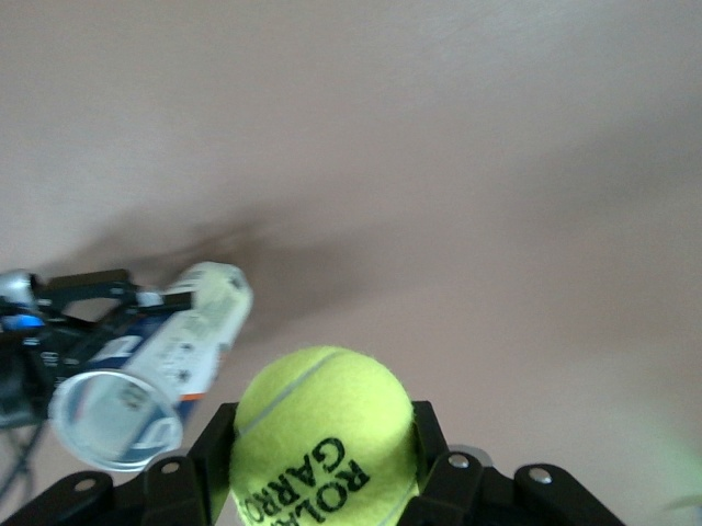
Pixel x=637, y=276 is how far from pixel x=432, y=187?
(A) 0.17 m
(B) 0.24 m
(C) 0.34 m
(B) 0.24 m

How far into the scene is pixel x=268, y=39, counting from the camera?
(A) 0.37 m
(B) 0.58 m
(A) 0.37 m

I'm wondering how far pixel x=547, y=441 is from pixel x=268, y=39.
(A) 0.29 m
(B) 0.54 m
(B) 0.54 m

Is pixel x=432, y=187 more distant from the camera than 0.7 m?
(A) Yes
(B) No
(B) No

Find the depth of pixel x=257, y=438.
(A) 0.03 m
(B) 0.06 m
(C) 0.13 m
(D) 0.01 m
(C) 0.13 m

In this picture, how far from the camera is pixel x=637, y=276?
(A) 1.49 m
(B) 0.44 m
(C) 0.81 m
(D) 0.24 m
(B) 0.44 m

